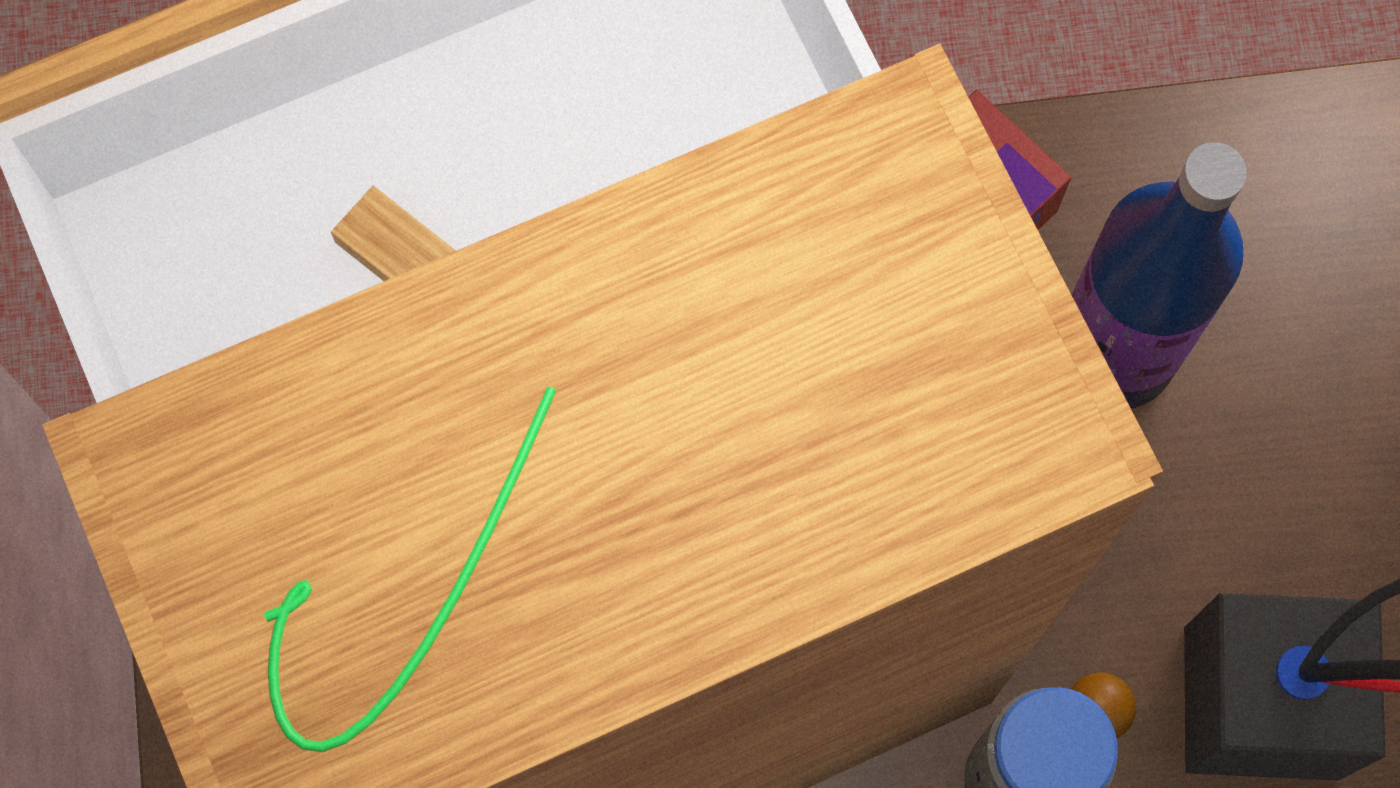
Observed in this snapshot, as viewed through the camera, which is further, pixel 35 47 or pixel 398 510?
pixel 35 47

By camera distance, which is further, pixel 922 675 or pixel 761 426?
pixel 922 675

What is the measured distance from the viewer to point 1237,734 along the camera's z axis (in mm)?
1355

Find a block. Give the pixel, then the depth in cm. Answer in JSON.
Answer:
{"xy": [386, 237], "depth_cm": 107.1}

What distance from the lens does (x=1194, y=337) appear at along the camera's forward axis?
1394mm

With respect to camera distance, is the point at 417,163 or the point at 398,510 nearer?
the point at 398,510

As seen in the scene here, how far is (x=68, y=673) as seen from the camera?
1.941 meters

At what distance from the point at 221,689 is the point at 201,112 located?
10.77 inches

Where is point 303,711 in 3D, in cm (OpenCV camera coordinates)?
(-14.6, 11.7, 92.9)

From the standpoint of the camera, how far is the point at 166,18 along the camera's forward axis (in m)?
1.019

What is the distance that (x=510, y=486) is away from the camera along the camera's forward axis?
94.9 cm

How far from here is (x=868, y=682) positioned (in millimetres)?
1126

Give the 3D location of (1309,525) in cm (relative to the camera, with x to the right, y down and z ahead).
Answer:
(36.2, 7.8, 149.4)

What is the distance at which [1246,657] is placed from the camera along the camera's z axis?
4.482ft

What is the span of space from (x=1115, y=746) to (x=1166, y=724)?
0.504 ft

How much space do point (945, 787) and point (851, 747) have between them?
12.3cm

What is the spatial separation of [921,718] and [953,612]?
345 millimetres

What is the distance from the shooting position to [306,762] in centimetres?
92.4
